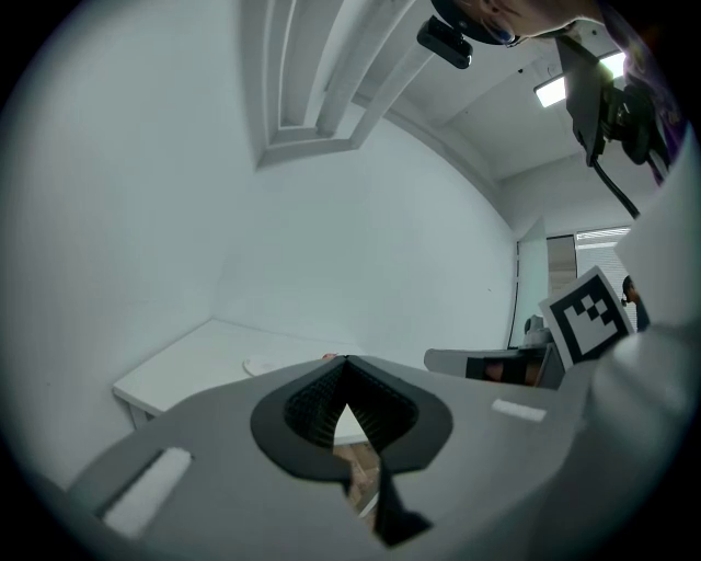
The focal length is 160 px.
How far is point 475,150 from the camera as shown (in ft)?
5.941

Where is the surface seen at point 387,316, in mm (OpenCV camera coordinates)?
(226, 232, 1009)

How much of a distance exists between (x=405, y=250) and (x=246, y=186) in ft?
3.338

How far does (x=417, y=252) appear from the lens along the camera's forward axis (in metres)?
1.114

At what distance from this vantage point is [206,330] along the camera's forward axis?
0.529 m

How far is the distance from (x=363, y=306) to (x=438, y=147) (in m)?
2.086

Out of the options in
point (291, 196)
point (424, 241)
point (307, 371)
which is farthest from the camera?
point (424, 241)

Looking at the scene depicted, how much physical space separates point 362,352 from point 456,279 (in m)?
1.035

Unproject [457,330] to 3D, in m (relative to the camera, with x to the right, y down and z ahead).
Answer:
(0.949, 0.459, 1.297)

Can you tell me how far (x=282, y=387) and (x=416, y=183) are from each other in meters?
1.447

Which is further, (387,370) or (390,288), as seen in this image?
(390,288)

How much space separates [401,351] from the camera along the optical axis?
105.1 cm

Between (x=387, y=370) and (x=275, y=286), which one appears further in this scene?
(x=275, y=286)

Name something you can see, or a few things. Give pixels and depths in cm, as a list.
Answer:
- plate (269, 365): 46.0 cm

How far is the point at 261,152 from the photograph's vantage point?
70.4 centimetres

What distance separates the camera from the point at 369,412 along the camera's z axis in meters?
0.080

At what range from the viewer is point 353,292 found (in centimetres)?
92.9

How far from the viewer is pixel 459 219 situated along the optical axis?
1338mm
